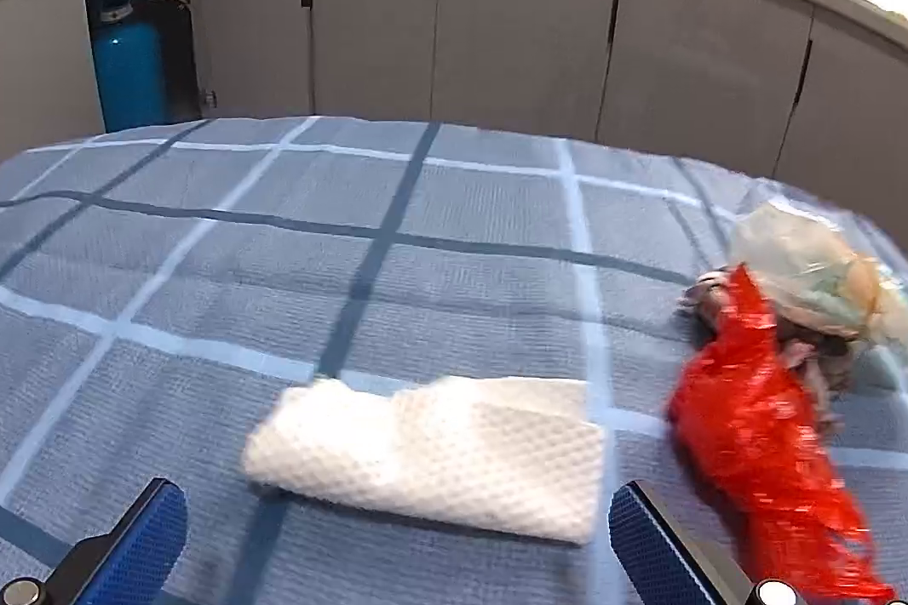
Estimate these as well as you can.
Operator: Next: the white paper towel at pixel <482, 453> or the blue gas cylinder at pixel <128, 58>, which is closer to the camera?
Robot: The white paper towel
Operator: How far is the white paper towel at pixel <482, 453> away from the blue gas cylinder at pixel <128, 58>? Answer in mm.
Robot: 1725 mm
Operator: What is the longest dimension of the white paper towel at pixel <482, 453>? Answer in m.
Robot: 0.105 m
